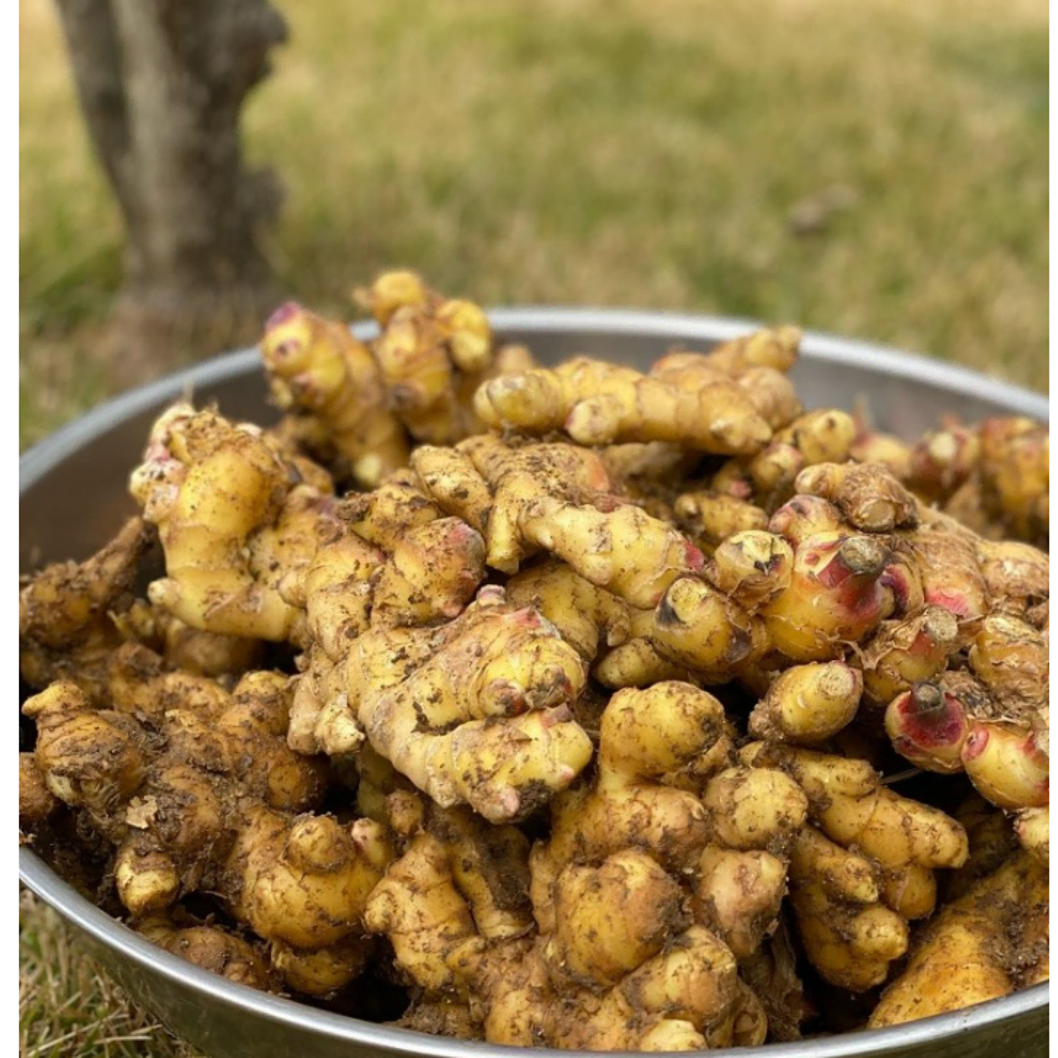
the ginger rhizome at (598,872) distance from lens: 633 millimeters
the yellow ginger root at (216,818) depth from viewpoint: 698 millimeters
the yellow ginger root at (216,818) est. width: 92 millimeters
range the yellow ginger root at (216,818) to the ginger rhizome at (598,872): 143 millimeters
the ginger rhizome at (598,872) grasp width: 88 millimeters
